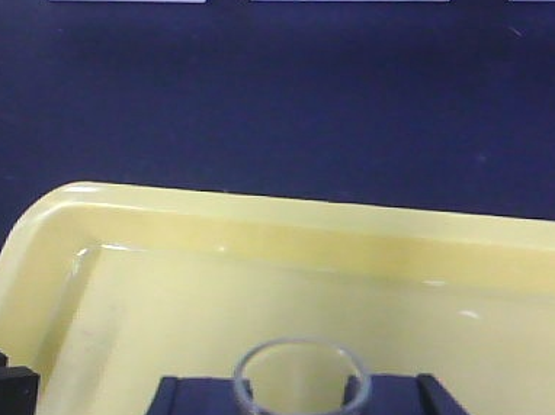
Operator: Between point x=336, y=196 and point x=512, y=251, which is at greater depth? Return JSON.
Robot: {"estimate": "point x=336, y=196"}
Operator: Let me know the depth of point x=114, y=109. Use inches. Return JSON.
Robot: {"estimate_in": 17.7}
Operator: Work out whether point x=163, y=195 or point x=108, y=144 is the more distant one. Return JSON.
Robot: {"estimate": "point x=108, y=144"}
Operator: Please determine whether point x=408, y=105 is closer to the camera than point x=146, y=2. Return JSON.
Robot: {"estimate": true}
Operator: Say how far point x=163, y=195 is from point x=408, y=105. Use inches. Return JSON.
Robot: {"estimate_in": 5.4}
Operator: What's the 3D distance point x=114, y=109 to point x=336, y=196 in inches? Return JSON.
Robot: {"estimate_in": 6.4}
